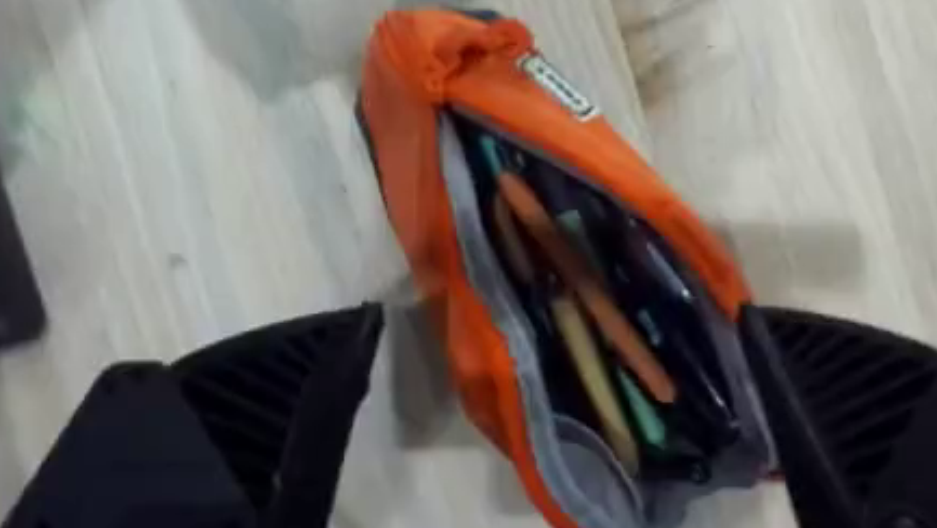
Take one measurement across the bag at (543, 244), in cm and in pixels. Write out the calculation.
Physical size ≈ 21.9 cm
Opposite edges: (401, 11), (697, 496)
Size in the image = √((697 − 401)² + (496 − 11)²) = 568 px
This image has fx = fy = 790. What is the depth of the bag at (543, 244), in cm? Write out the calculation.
Depth = focal length × physical size ÷ size in the image = 790 × 21.9 ÷ 568 = 30.5 cm
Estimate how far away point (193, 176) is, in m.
0.359
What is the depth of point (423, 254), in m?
0.296
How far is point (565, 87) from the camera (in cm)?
30.8
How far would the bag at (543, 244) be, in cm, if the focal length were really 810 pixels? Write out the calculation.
Depth = focal length × physical size ÷ size in the image = 810 × 21.9 ÷ 568 = 31.2 cm
